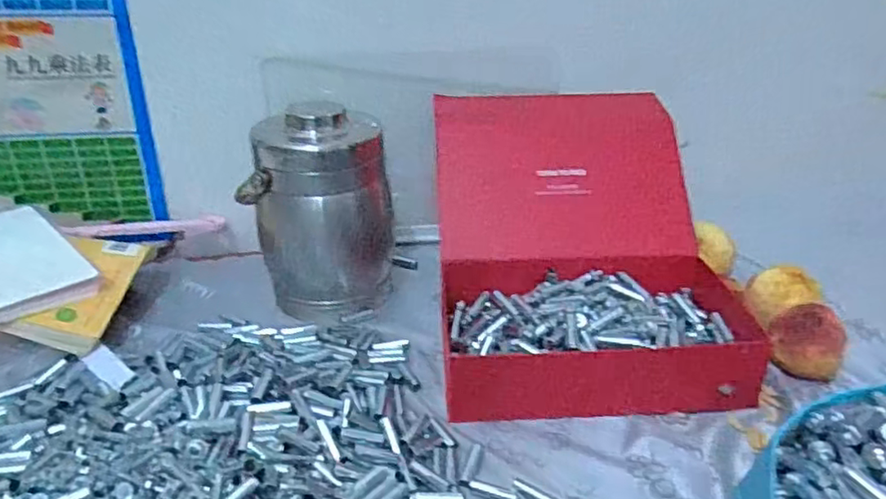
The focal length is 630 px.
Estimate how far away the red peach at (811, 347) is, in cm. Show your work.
Edge pixels: (768, 336), (847, 336)
True size ≈ 7.8 cm
Apparent size = 847 - 768 = 79 px
Depth = focal length * true size / apparent size = 630 * 7.8 / 79 = 62.2 cm
